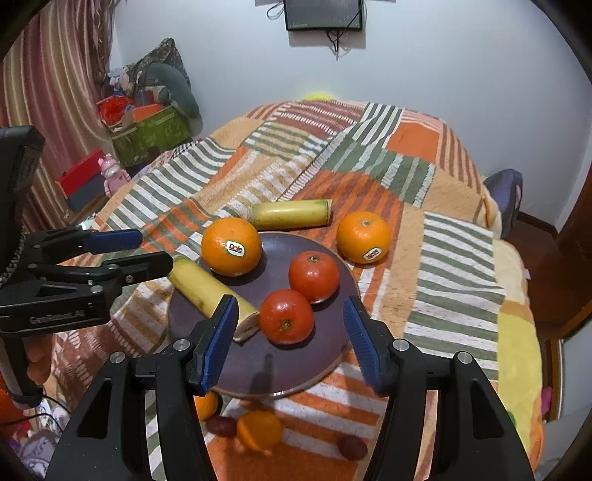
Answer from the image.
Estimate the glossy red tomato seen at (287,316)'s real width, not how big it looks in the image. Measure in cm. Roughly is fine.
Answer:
4 cm.
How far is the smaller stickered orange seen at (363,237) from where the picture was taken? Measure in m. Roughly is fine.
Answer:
0.23 m.
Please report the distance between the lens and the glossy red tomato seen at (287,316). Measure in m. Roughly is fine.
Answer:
0.17 m.
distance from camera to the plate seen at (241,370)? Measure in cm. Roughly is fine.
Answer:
17 cm.
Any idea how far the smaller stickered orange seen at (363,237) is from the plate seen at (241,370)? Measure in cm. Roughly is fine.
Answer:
18 cm.
